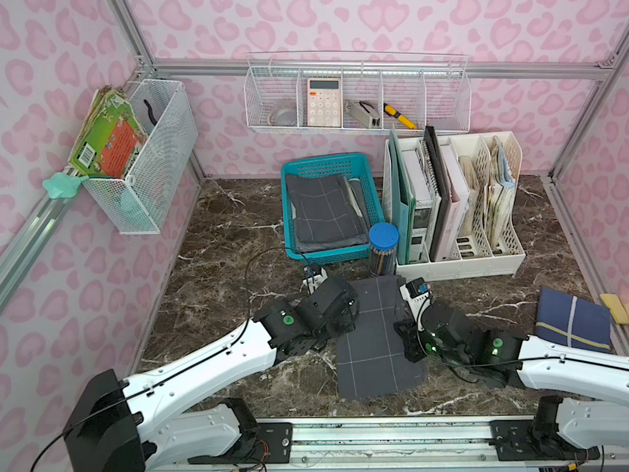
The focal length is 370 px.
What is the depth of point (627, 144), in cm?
95.9
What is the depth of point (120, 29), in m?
0.863
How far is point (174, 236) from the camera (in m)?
1.129
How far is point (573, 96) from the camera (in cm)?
106.1
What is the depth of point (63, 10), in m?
0.709
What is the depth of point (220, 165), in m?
1.248
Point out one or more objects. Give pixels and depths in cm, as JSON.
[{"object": "beige grey folded pillowcase", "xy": [355, 187], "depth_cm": 115.6}, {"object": "white calculator", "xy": [324, 96], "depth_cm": 96.4}, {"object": "teal plastic basket", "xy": [303, 166], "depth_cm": 114.0}, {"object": "black folder", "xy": [441, 175], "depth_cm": 80.3}, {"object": "white desktop file organizer", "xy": [455, 202], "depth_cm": 76.1}, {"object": "green red book", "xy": [112, 136], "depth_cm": 74.8}]
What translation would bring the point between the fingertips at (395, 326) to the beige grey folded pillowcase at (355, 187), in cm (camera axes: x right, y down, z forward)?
-8.9, -31.8, 35.6
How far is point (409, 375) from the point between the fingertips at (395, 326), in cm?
12.3
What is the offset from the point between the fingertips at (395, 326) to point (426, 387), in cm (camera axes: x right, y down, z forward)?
7.2, 14.0, 1.8
